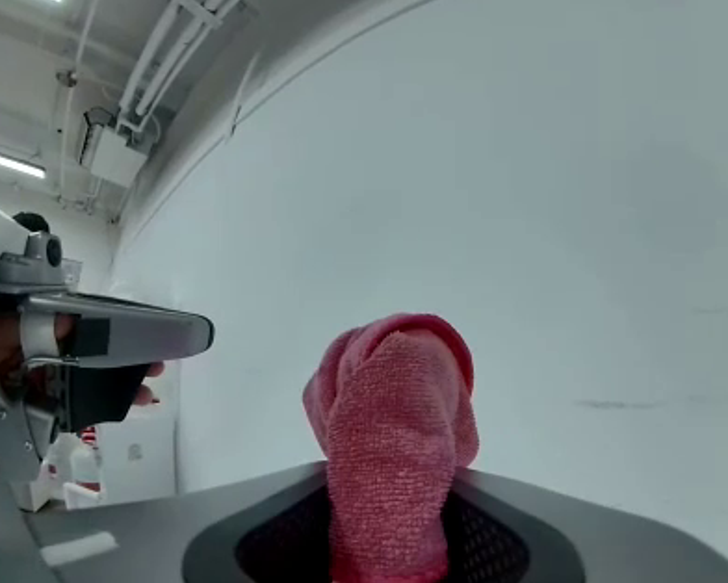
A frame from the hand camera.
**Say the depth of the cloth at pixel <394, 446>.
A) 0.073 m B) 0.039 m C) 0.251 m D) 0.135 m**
A

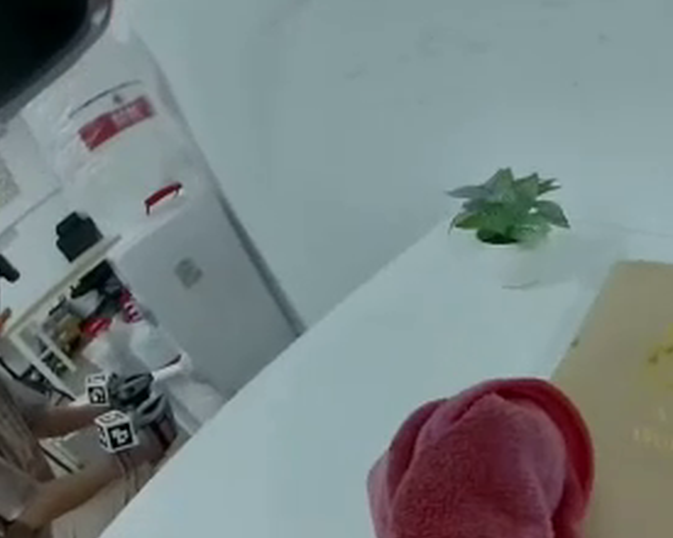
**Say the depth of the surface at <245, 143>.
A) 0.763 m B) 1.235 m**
A

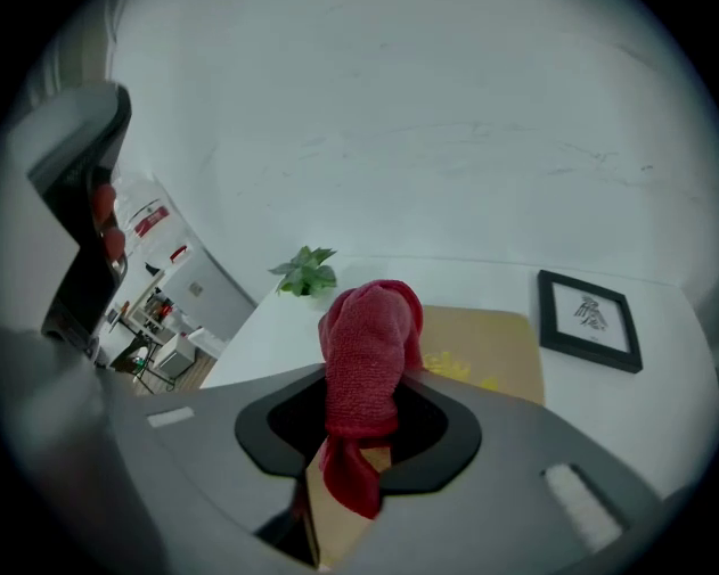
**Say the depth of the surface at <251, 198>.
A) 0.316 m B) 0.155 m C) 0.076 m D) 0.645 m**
A

